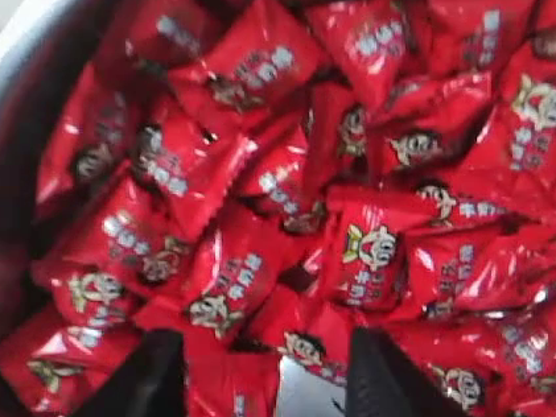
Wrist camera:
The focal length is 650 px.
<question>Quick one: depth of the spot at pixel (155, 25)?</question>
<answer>Estimated at 15.7 cm.</answer>
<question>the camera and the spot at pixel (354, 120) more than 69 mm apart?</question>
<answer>yes</answer>
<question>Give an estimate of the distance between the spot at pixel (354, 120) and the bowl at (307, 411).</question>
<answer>It comes to 8.7 cm.</answer>
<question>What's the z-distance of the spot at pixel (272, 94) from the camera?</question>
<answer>Around 16.3 cm.</answer>
